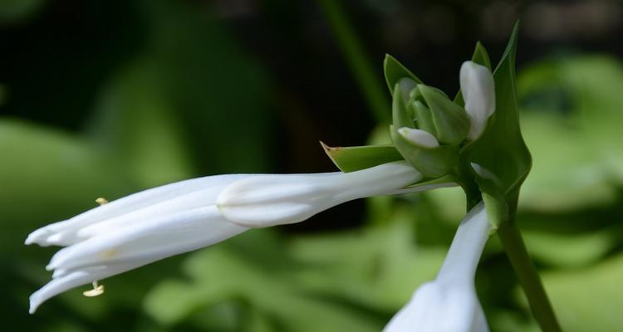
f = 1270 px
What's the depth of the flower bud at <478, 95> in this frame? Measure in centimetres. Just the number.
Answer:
32
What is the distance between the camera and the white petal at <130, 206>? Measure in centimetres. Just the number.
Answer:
34
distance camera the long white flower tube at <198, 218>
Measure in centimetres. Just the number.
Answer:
33
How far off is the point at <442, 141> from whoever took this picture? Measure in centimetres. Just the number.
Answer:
34
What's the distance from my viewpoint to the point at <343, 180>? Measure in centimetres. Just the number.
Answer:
34
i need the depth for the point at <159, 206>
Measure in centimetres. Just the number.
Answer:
33
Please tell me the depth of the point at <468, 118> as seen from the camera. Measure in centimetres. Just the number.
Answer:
33
